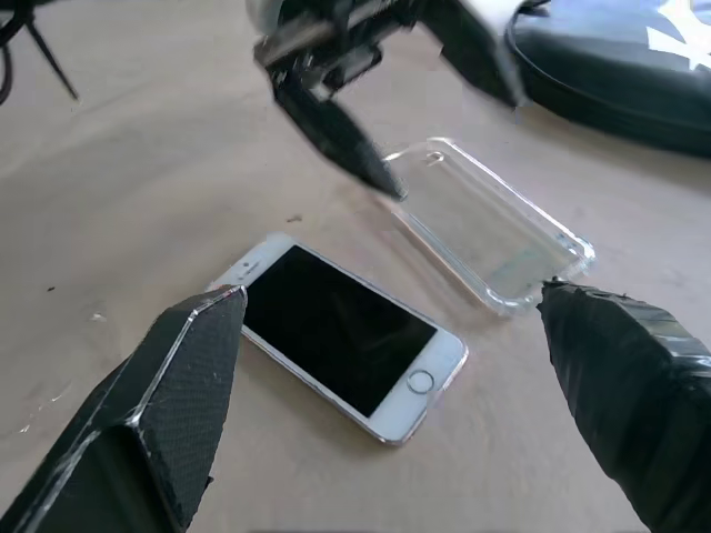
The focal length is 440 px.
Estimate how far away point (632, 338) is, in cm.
7.2
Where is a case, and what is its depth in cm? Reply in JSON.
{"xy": [482, 232], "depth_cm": 24.2}
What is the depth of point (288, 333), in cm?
20.6
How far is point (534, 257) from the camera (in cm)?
22.8
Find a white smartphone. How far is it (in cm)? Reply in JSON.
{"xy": [376, 358], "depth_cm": 19.4}
